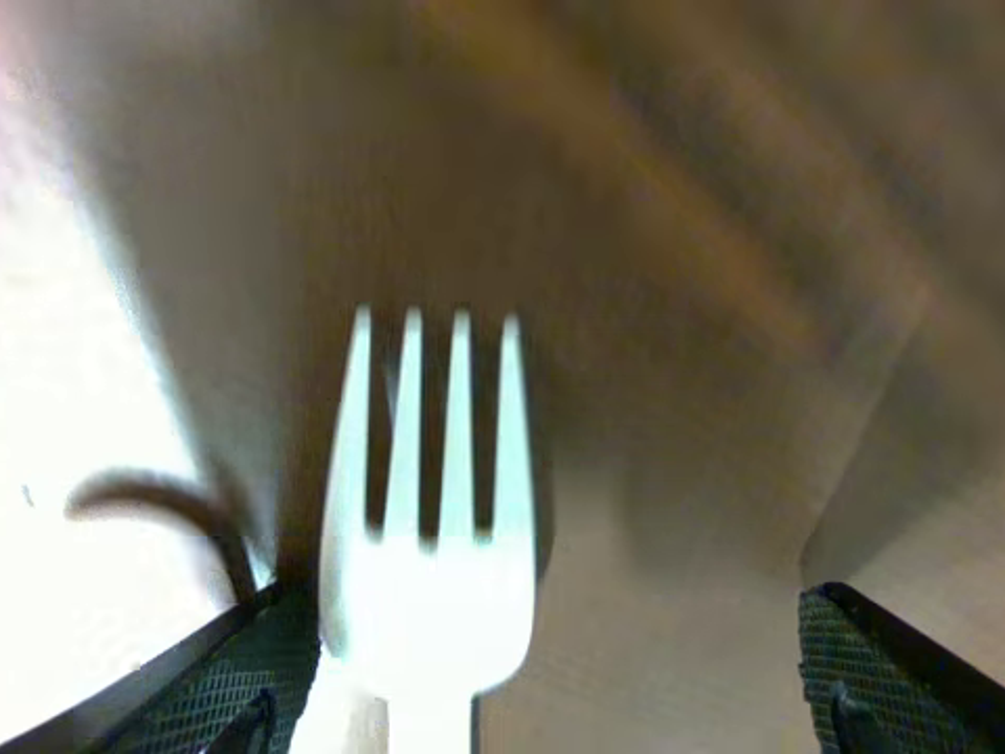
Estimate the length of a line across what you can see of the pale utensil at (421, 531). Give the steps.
Physical size ≈ 2.6 cm
Opposite edges: (324, 528), (533, 535)
Size in the image = √((533 − 324)² + (535 − 528)²) = 209 px
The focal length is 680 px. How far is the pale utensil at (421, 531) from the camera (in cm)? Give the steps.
Depth = focal length × physical size ÷ size in the image = 680 × 2.6 ÷ 209 = 8.5 cm
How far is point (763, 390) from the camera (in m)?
0.082
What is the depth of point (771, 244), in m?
0.072
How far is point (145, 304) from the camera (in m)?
0.072
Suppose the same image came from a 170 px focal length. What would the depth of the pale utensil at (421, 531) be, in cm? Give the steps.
Depth = focal length × physical size ÷ size in the image = 170 × 2.6 ÷ 209 = 2.1 cm
